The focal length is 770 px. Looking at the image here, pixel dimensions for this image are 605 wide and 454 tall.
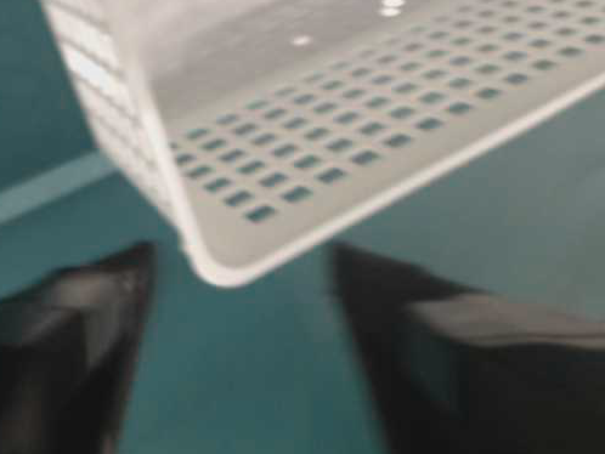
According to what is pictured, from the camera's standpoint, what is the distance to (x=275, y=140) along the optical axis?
31.5 centimetres

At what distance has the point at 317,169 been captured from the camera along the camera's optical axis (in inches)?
11.36

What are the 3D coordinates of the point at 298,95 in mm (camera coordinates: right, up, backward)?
(-2, 58, -344)

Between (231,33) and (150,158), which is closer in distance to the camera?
(150,158)

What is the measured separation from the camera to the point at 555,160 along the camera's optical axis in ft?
1.571

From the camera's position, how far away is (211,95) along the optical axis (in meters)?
0.356

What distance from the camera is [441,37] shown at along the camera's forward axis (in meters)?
0.362

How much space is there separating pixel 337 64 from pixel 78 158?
126 mm

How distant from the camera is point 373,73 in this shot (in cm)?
34.4

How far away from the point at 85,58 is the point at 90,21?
0.041m

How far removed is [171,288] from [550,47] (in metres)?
0.207

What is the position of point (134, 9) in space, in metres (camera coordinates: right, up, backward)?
(-0.071, 0.092, -0.325)

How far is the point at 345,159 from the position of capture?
28.9 cm

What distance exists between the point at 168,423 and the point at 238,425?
0.046 metres

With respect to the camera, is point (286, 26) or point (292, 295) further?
point (292, 295)

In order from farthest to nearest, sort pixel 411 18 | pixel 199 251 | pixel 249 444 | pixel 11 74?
pixel 249 444 → pixel 411 18 → pixel 11 74 → pixel 199 251

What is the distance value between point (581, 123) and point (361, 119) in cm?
22.0

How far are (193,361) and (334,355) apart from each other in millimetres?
93

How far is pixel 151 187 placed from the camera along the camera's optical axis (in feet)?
0.866

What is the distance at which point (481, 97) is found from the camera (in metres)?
0.315

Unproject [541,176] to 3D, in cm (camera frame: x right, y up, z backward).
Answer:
(14.4, 3.0, -47.8)

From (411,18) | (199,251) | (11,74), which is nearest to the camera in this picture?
(199,251)

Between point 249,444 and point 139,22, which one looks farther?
point 249,444
